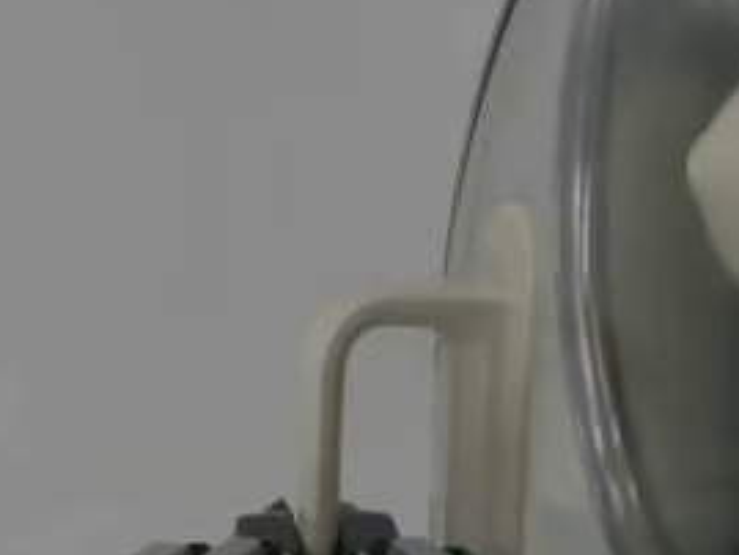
What's the depth of the spot at (1, 168) in this frame?
(A) 24 cm
(B) 47 cm
(C) 12 cm
-> (B) 47 cm
What's the depth of the spot at (177, 339) in this frame?
(A) 26 cm
(B) 49 cm
-> (B) 49 cm
What's the depth of the spot at (152, 229) in this frame?
(A) 48 cm
(B) 17 cm
(C) 29 cm
-> (A) 48 cm
What's the depth of the spot at (45, 201) in this frame?
(A) 71 cm
(B) 47 cm
-> (B) 47 cm
What's the depth of the spot at (138, 105) in this frame?
(A) 47 cm
(B) 32 cm
-> (A) 47 cm
